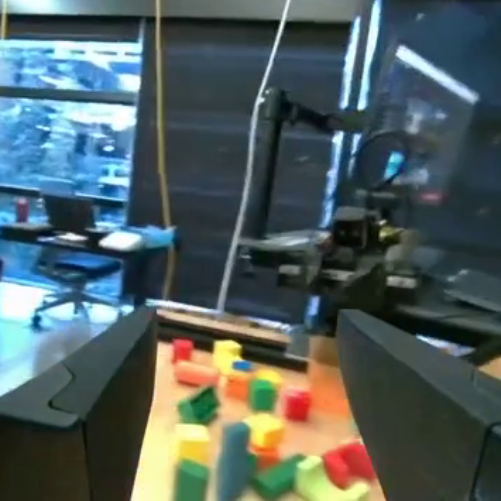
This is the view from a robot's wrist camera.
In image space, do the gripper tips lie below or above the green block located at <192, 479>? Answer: In the image, the gripper tips are above the green block located at <192, 479>.
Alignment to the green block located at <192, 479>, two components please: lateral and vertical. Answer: Correction is 1.2 cm left and 22.3 cm down.
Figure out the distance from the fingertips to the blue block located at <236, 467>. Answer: Estimated at 36.3 cm.
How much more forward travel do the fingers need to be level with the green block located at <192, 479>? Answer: Roughly 16.7 cm ahead of the tips.
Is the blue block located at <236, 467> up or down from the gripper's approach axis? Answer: You'd move down.
